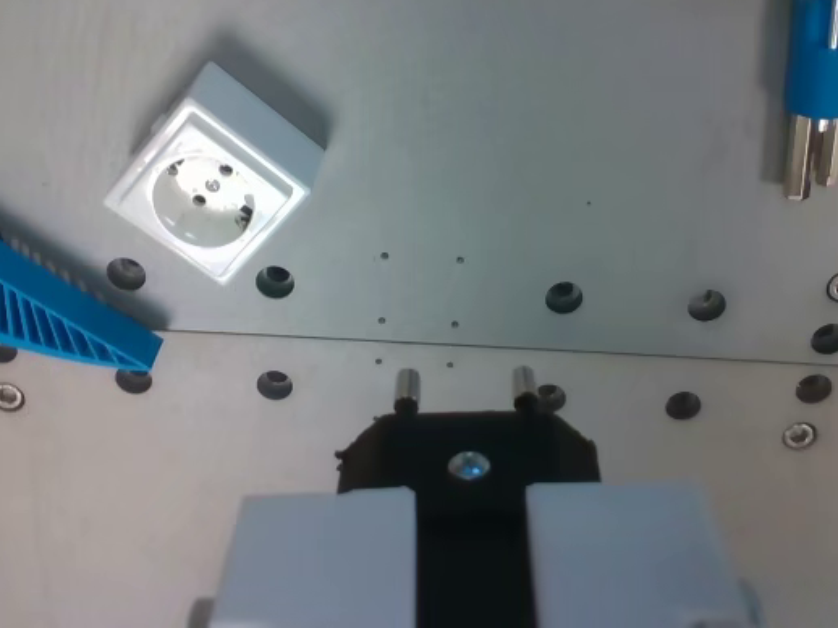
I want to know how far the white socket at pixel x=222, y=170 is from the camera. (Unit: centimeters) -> I'd estimate 41.0 centimeters.
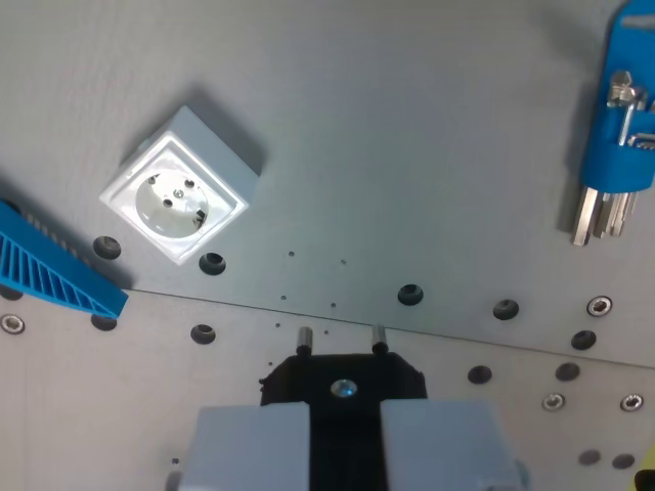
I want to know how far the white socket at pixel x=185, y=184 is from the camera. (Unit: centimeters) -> I'd estimate 36.4 centimeters.
